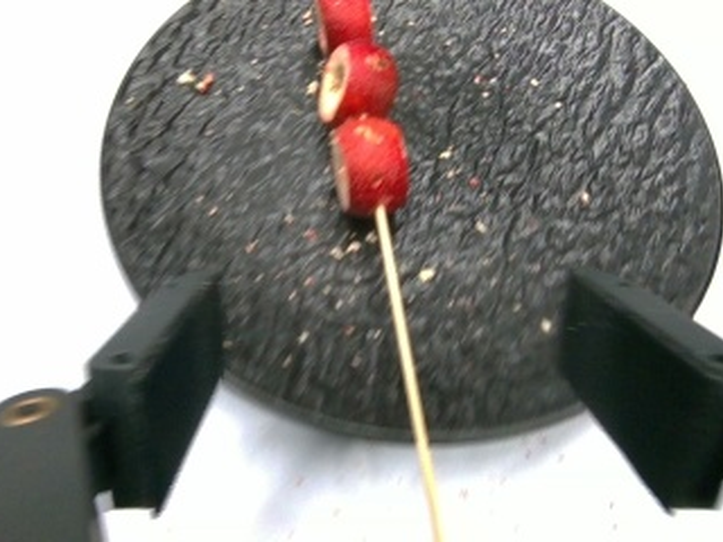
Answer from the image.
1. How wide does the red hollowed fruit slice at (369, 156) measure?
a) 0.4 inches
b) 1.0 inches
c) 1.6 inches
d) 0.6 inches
b)
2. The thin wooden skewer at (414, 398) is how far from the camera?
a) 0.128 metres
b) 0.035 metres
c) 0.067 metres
a)
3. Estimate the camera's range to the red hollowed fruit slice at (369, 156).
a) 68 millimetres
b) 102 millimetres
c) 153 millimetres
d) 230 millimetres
c)
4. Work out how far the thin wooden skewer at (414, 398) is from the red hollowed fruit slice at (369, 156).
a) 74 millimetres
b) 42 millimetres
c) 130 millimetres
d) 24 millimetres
a)
